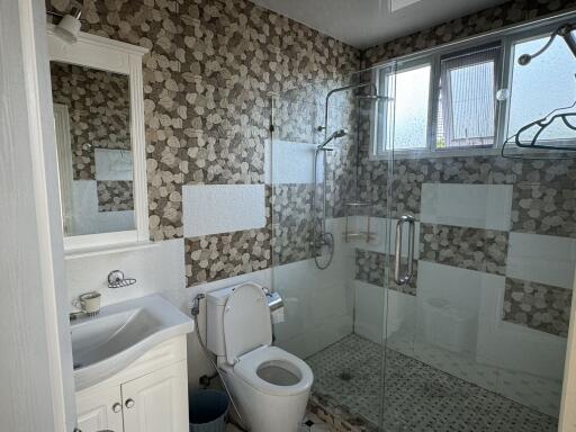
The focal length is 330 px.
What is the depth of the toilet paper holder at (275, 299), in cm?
226.2
